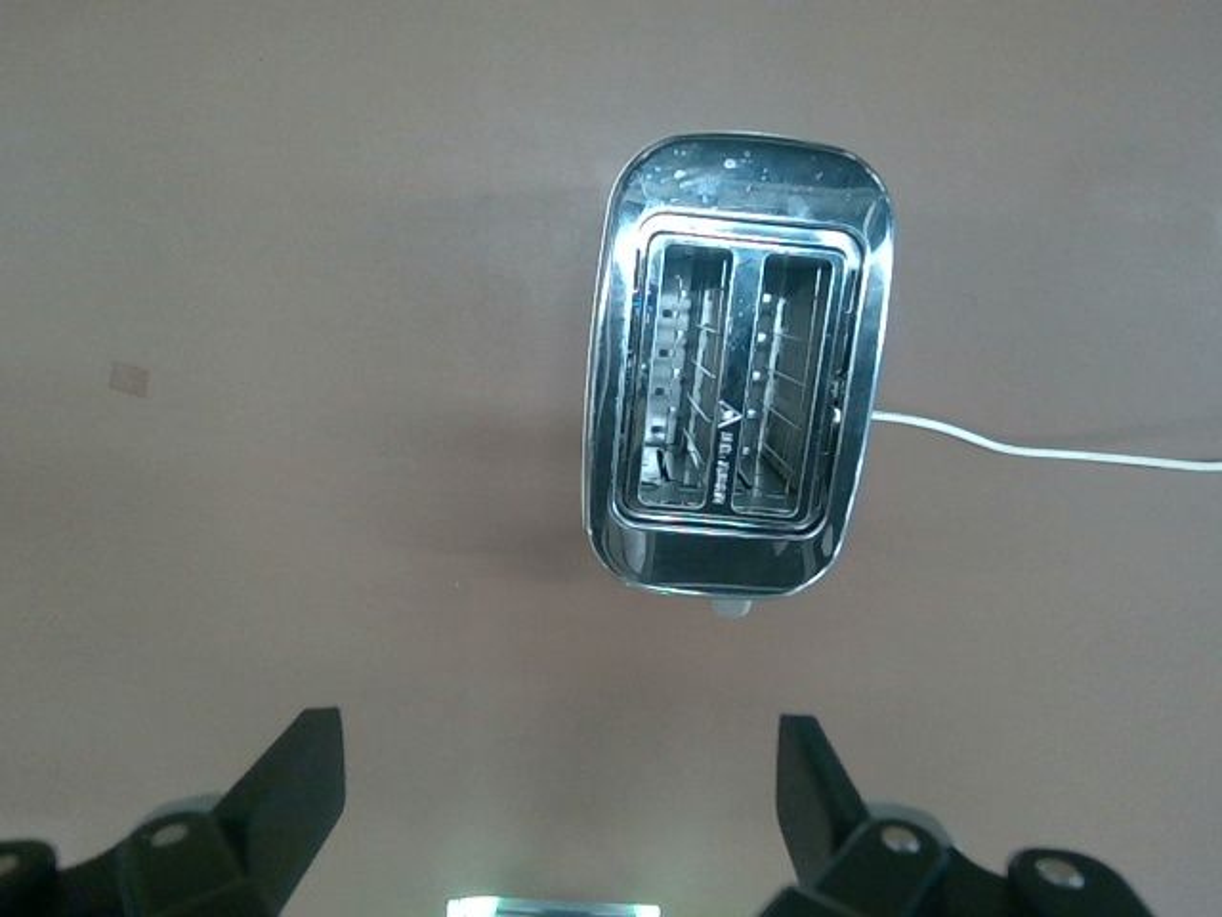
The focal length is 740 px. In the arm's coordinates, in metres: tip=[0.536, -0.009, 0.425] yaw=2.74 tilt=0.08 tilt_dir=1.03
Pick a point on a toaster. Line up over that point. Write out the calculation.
Toaster: at (737, 438)
Spot straight below the gripper: (596, 482)
Gap right in the picture: about 0.077 m
Gap up in the picture: about 0.024 m
Picture right, in the arm's axes = (cos(yaw), sin(yaw)) = (cos(2.74), sin(2.74)) = (-0.920, 0.391)
Picture up, in the arm's axes = (-sin(yaw), cos(yaw)) = (-0.391, -0.920)
Move = gap right * picture right + gap up * picture up = 0.077 * (-0.920, 0.391) + 0.024 * (-0.391, -0.920) = (-0.080, 0.008) m
New position = tip + move = (0.536, -0.009) + (-0.080, 0.008) = (0.456, -0.001) m
Distance to move = sqrt((-0.080)^2 + 0.008^2) = 0.080 m
Lined up to begin with (within 0.02 m)? 0.080 >= 0.02, so no
